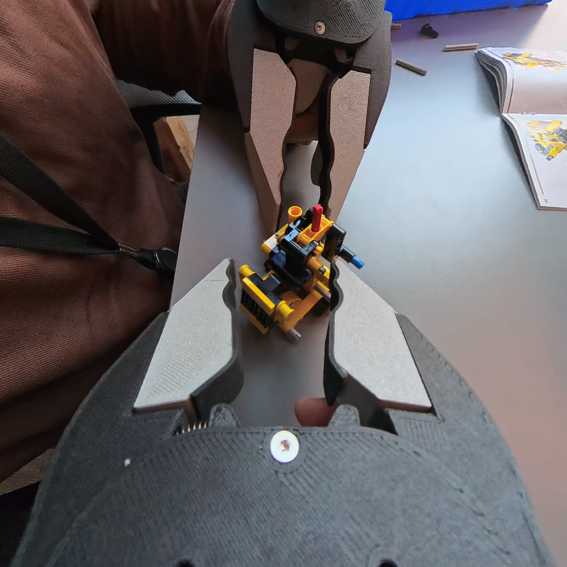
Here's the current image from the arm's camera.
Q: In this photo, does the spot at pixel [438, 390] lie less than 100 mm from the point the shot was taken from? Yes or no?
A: Yes
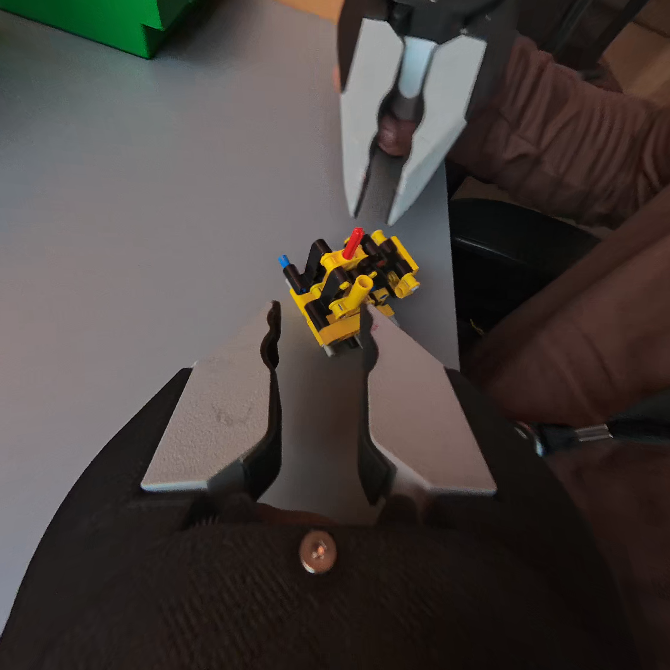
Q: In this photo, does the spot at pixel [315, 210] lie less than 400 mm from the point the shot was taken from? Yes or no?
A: Yes
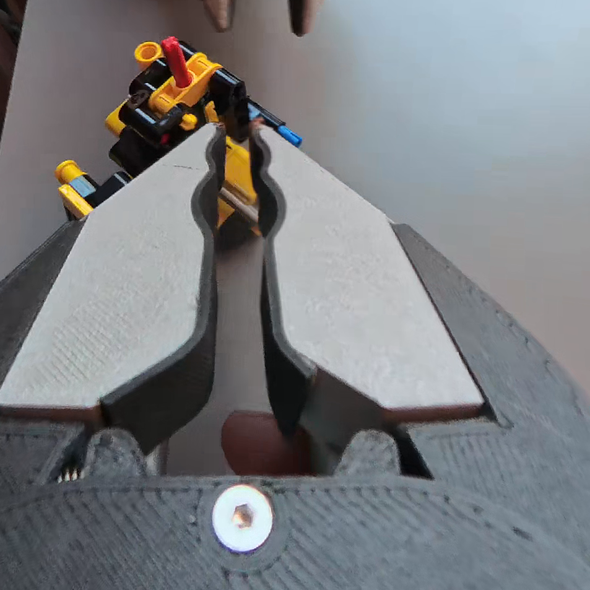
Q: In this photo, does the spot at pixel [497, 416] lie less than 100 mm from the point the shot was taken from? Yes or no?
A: Yes
